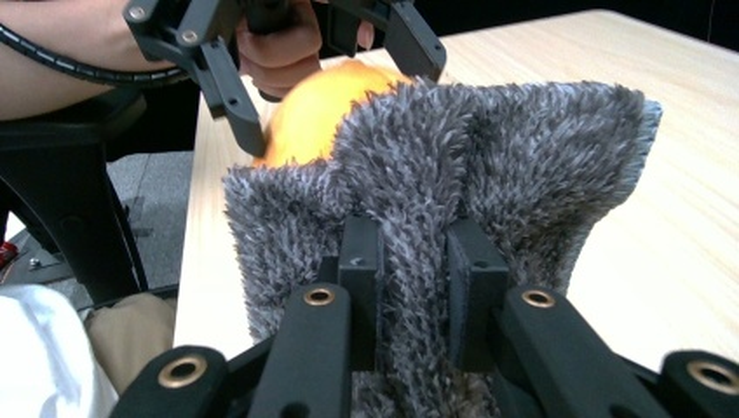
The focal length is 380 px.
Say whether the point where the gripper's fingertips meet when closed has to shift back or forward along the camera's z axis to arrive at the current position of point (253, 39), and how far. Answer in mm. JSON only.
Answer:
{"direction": "forward", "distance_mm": 88}

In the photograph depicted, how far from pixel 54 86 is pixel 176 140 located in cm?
106.6

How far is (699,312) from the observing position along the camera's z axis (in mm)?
201

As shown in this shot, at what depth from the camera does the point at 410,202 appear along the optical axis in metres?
0.086

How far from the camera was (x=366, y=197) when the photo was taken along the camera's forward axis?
0.088 meters

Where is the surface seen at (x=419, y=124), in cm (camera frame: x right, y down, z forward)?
(1.1, -1.8, 8.1)

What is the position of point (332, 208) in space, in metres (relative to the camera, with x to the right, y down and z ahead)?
(-0.009, -0.001, 0.090)

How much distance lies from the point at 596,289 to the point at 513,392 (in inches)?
7.33

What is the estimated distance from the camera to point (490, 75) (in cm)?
43.4

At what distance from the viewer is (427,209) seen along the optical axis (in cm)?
8.6

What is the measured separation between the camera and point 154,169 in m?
1.552

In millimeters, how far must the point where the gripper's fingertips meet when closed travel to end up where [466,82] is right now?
361

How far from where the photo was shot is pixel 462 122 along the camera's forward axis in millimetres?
83

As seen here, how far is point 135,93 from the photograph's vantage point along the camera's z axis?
14.26 inches

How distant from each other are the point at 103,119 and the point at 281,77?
21.5 centimetres

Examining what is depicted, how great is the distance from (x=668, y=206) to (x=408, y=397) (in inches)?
10.50

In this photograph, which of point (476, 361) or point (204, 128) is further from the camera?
point (204, 128)

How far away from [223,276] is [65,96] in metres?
0.218

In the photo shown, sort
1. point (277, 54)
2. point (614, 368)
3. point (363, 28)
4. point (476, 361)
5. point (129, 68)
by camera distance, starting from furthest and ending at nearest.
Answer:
point (129, 68) → point (277, 54) → point (363, 28) → point (476, 361) → point (614, 368)

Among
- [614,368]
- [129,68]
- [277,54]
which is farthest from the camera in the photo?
[129,68]

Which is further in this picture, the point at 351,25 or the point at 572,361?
the point at 351,25

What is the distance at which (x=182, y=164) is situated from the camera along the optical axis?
5.129 feet

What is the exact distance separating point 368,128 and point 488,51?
47.5 cm

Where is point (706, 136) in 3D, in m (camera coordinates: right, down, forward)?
(0.285, -0.062, 0.316)

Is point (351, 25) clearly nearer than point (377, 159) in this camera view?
No

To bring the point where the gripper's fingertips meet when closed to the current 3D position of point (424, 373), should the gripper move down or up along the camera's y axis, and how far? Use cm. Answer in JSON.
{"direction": "down", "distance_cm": 2.9}

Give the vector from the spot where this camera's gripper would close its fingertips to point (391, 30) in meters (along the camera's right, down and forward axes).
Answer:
(0.001, -0.091, 0.062)
